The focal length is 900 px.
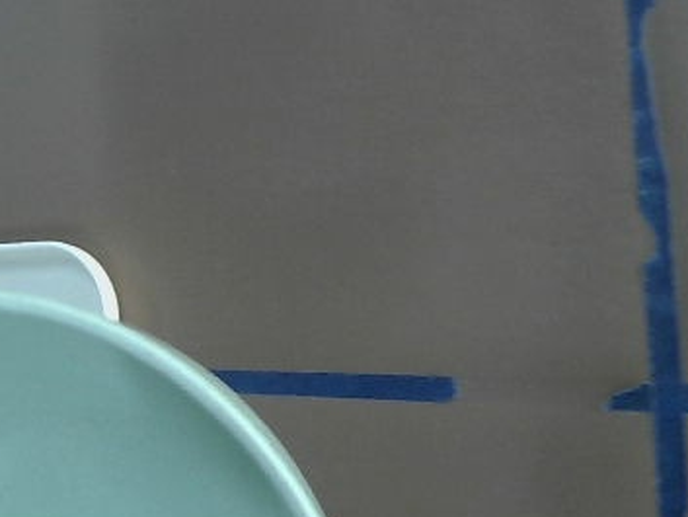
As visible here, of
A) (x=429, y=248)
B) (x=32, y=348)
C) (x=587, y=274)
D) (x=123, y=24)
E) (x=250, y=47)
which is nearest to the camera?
(x=32, y=348)

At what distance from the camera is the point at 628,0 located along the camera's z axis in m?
0.32

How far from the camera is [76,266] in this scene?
0.40 m

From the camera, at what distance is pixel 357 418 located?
357mm

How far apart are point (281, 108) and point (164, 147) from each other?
59mm

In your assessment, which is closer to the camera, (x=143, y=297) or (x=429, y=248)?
(x=429, y=248)

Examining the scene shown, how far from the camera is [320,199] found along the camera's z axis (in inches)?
14.26

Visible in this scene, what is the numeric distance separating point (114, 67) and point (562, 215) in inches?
8.22

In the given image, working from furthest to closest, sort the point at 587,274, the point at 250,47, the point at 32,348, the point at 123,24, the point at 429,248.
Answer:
1. the point at 123,24
2. the point at 250,47
3. the point at 429,248
4. the point at 587,274
5. the point at 32,348

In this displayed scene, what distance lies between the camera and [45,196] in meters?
0.41

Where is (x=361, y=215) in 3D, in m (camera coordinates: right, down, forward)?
(0.007, -0.017, 0.355)

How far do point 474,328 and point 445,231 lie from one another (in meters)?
0.04

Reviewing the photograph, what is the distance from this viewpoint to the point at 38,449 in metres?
0.19

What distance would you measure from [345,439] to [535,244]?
0.11 meters

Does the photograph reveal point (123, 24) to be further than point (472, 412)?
Yes

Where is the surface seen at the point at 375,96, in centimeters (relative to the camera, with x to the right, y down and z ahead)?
(1.2, -6.4, 35.2)

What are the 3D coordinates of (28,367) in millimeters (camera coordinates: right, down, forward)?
(-66, 23, 185)

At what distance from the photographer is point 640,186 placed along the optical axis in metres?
0.32

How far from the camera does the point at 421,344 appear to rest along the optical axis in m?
0.35

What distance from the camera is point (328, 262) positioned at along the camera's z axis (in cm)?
36.1

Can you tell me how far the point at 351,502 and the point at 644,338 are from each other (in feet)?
0.42

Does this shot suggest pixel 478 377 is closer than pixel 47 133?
Yes
